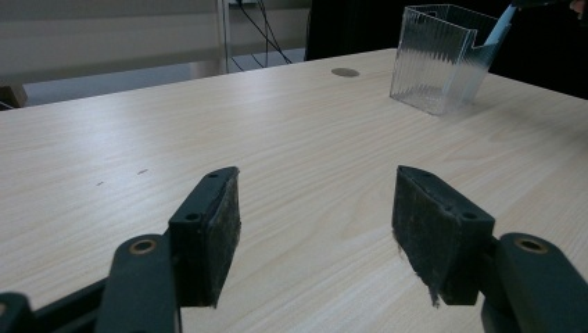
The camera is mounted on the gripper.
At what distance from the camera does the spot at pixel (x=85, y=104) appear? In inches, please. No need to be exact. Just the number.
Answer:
14
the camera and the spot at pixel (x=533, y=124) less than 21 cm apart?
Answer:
no
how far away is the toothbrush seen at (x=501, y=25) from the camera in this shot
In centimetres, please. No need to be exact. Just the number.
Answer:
36
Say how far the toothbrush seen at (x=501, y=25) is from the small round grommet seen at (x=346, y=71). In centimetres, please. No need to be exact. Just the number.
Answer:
23
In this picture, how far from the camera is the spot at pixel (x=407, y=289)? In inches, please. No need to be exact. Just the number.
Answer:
7
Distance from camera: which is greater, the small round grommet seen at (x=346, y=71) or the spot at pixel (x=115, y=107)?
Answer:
small round grommet seen at (x=346, y=71)
